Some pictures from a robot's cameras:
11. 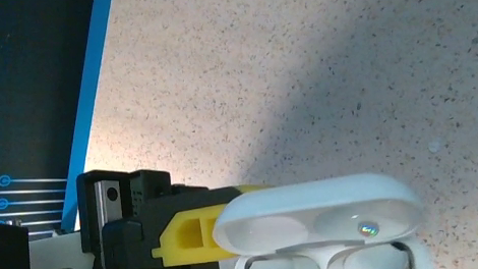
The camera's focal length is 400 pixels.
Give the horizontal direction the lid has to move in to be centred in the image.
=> left
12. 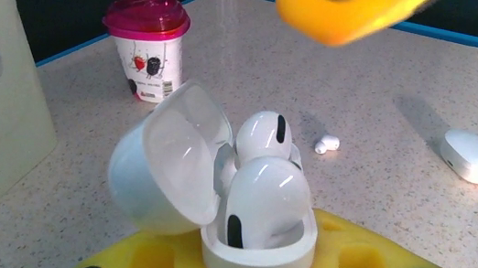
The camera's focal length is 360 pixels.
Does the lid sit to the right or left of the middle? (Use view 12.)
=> left
